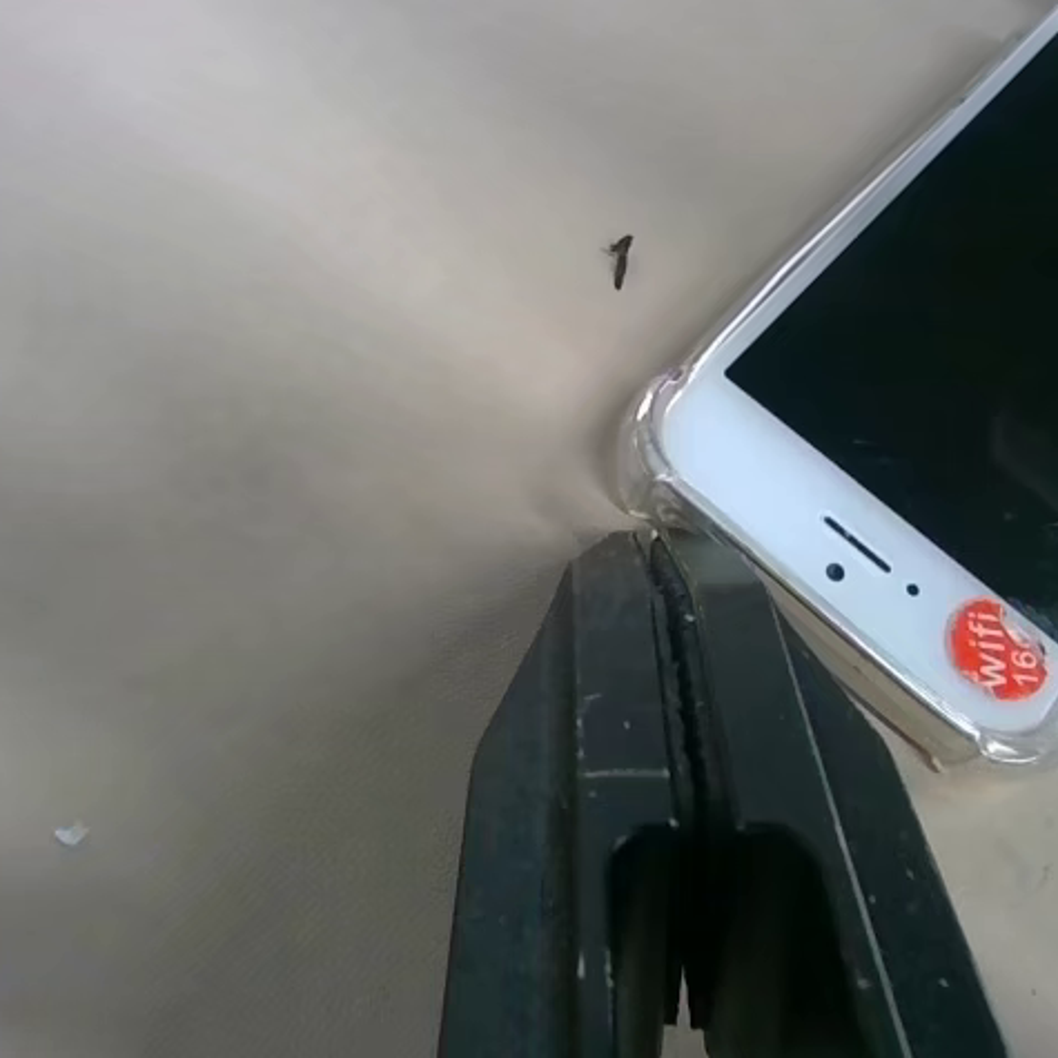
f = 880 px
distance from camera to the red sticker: 99 millimetres
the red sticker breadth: 12 millimetres
